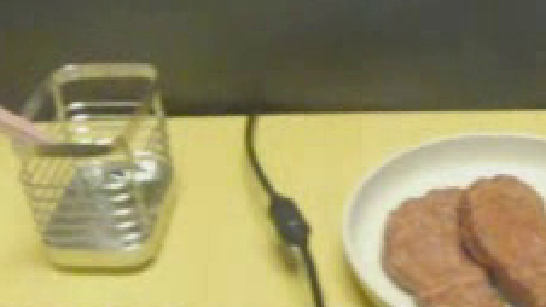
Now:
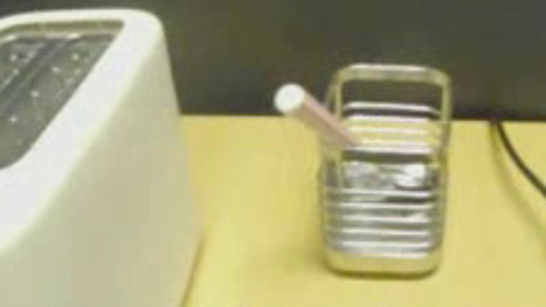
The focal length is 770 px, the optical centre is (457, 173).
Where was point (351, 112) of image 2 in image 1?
[73, 112]
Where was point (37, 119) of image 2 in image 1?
out of view
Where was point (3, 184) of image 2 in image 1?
out of view
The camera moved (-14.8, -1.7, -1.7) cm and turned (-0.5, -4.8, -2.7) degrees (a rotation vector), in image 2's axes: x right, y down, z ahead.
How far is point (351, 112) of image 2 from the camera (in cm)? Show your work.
In image 1: (73, 112)
Lens distortion: too large to triangulate
Depth by eye ≈ 51.8 cm
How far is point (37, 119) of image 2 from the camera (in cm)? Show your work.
In image 1: out of view, so can't triangulate
Depth by eye ≈ 32.0 cm
